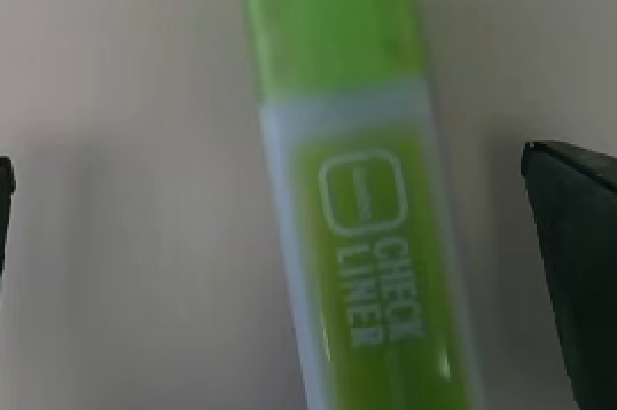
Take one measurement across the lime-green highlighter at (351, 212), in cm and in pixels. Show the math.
Real size ≈ 2.3 cm
Edges: (282, 224), (447, 197)
Apparent size = √((447 - 282)² + (224 - 197)²) = 167 px
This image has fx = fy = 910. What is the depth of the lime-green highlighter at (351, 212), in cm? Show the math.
Depth = focal length · real size / apparent size = 910 · 2.3 / 167 = 12.5 cm
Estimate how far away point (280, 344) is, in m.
0.138
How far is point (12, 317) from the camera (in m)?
0.144
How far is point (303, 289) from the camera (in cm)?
12.8
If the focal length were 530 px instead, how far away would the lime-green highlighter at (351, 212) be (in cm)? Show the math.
Depth = focal length · real size / apparent size = 530 · 2.3 / 167 = 7.3 cm
